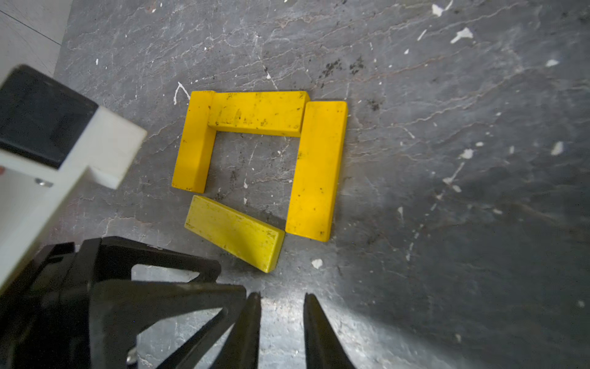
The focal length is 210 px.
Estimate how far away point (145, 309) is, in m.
0.090
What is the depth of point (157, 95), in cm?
24.3
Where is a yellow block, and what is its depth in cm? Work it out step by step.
Location: (310, 214)
Edges: (306, 237), (327, 101)
Apparent span = √((327 - 306)² + (237 - 101)²) = 138 px
Actual span ≈ 8.8 cm
Depth = focal length · actual span / apparent span = 210 · 8.8 / 138 = 13.4 cm
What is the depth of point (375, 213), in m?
0.136
